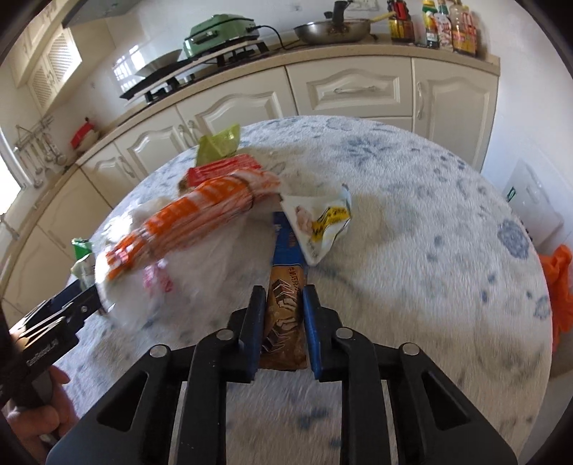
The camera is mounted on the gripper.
Please tell me the depth of the point at <399, 342> as seen from the camera. Answer in cm. Round it.

10 centimetres

I'd like the distance from the camera to the point at <368, 241>. Answer in cm. Round it.

14 centimetres

Depth difference? the point at <102, 234> vs. the point at <432, 298>. Answer in cm. Round it.

16 centimetres

Tell me the distance from the camera to the point at <97, 232>. Answer in cm. Round it.

28 centimetres

Depth-wise, which is further back, the point at <423, 263> or the point at <371, 352>?

the point at <423, 263>

how far away is the point at <423, 263> from the point at <368, 241>
Answer in cm. Round it.

4 centimetres

Quick check: how far is the point at <399, 342> from the point at <371, 352>? Answer in cm. Round it.

5 centimetres

